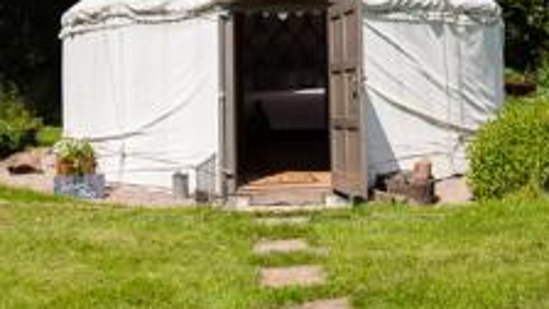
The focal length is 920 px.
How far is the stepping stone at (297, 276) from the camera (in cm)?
481.2
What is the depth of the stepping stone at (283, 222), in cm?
626.6
